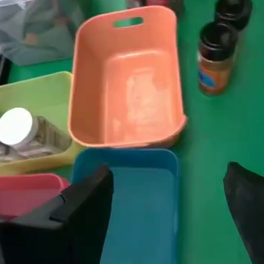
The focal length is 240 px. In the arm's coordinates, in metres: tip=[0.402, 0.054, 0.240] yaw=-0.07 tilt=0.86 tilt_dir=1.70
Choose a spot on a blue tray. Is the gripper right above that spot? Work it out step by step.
Blue tray: at (136, 198)
Where the gripper would land: (193, 230)
Offset right in the image ≈ -0.074 m
Offset up in the image ≈ 0.043 m
Image right, in the arm's axes = (cos(yaw), sin(yaw)) = (cos(-0.07), sin(-0.07)) = (0.998, -0.070)
Image up, in the arm's axes = (-sin(yaw), cos(yaw)) = (0.070, 0.998)
Move = offset right × image right + offset up × image up = -0.074 × (0.998, -0.070) + 0.043 × (0.070, 0.998) = (-0.071, 0.048) m
New position = tip + move = (0.402, 0.054) + (-0.071, 0.048) = (0.331, 0.102) m
Length of the move = √((-0.071)² + 0.048²) = 0.086 m
Lined up (within 0.02 m)? 0.086 ≥ 0.02, so no
